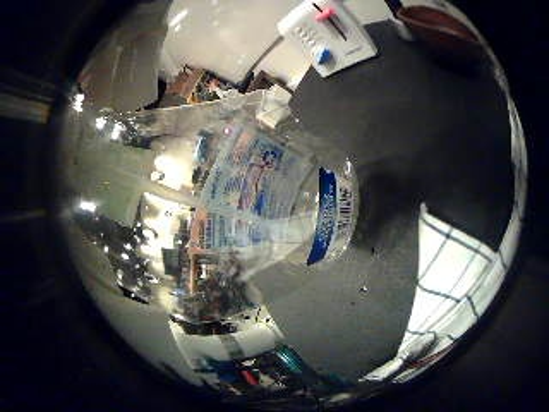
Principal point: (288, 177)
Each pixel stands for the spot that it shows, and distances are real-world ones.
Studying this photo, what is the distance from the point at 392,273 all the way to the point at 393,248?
0.101 ft

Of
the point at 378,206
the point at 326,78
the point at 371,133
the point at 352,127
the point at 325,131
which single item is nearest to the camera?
the point at 378,206

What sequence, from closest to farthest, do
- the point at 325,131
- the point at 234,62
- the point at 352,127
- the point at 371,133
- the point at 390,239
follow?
1. the point at 390,239
2. the point at 371,133
3. the point at 352,127
4. the point at 325,131
5. the point at 234,62

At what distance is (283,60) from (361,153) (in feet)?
3.03

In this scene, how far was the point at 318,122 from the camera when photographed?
0.26m

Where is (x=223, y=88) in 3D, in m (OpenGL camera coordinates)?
(-0.579, 0.714, -0.857)

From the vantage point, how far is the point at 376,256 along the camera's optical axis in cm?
11.6

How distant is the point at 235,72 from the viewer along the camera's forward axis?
100.6cm

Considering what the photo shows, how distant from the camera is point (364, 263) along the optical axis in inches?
4.83

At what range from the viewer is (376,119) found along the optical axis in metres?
0.17

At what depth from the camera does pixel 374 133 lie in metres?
0.16

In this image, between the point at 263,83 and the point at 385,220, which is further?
the point at 263,83

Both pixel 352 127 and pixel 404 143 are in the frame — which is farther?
pixel 352 127

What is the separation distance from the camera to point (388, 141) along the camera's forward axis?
14.5 cm

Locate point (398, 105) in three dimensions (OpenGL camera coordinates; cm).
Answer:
(15.5, 10.1, -14.0)

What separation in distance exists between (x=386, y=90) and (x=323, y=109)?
0.14 meters

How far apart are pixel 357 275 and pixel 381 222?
0.07 metres

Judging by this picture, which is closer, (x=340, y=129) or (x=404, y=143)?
(x=404, y=143)

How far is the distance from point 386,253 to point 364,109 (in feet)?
0.70

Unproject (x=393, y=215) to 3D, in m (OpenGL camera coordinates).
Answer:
(0.113, -0.046, -0.118)

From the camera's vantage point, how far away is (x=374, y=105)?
0.17 m

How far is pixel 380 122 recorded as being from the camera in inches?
6.28

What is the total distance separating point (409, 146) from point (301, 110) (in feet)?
0.90
